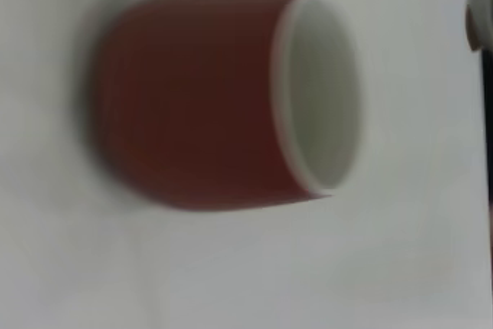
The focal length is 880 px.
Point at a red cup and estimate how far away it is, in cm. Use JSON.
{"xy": [225, 98], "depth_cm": 31.2}
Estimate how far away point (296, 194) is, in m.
0.331
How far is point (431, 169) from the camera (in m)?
0.712
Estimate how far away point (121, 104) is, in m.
0.333
